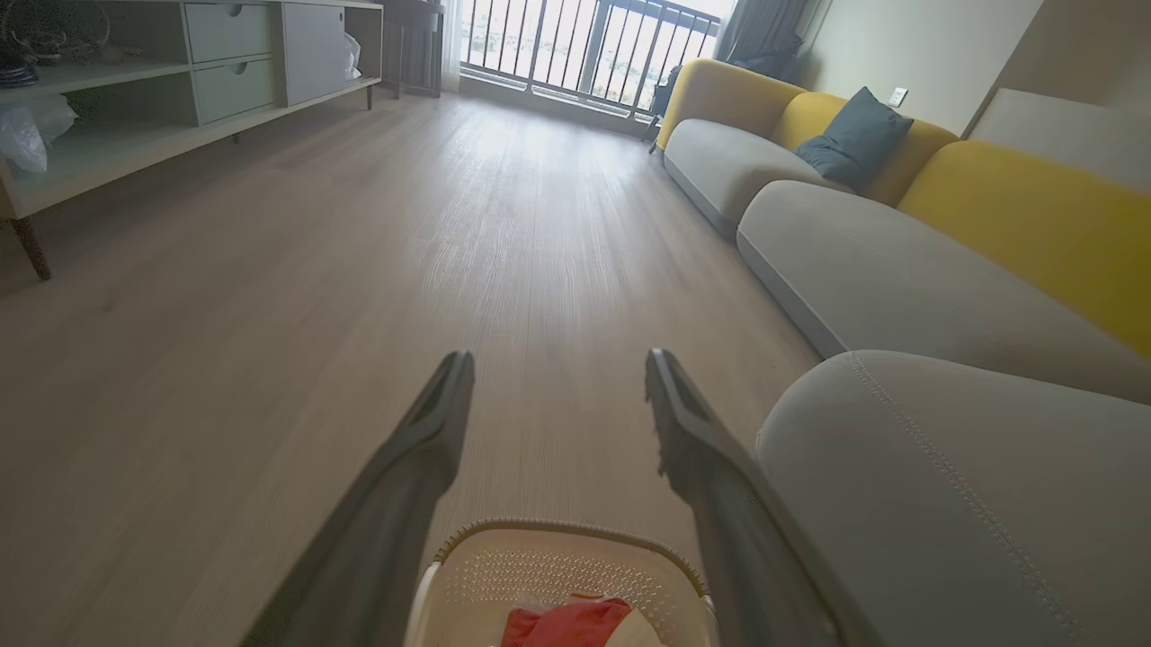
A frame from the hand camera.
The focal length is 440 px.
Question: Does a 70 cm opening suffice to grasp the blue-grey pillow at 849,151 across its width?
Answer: Yes

